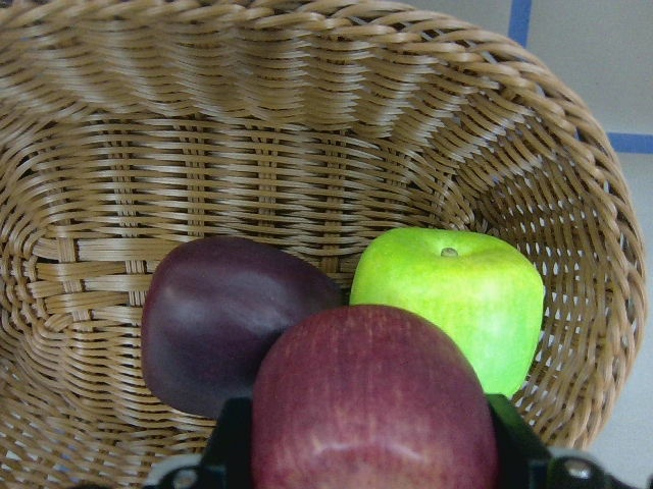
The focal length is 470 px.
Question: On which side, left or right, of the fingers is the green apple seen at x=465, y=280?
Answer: Right.

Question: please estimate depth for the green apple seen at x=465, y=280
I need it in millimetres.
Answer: 179 millimeters.

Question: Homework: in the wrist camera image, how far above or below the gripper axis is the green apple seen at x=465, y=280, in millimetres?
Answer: Up 42 millimeters.

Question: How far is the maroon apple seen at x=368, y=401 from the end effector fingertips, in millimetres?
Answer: 42 millimeters.

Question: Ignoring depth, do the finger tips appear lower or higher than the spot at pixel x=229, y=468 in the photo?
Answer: Higher.

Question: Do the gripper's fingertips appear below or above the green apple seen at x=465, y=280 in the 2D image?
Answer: Below.

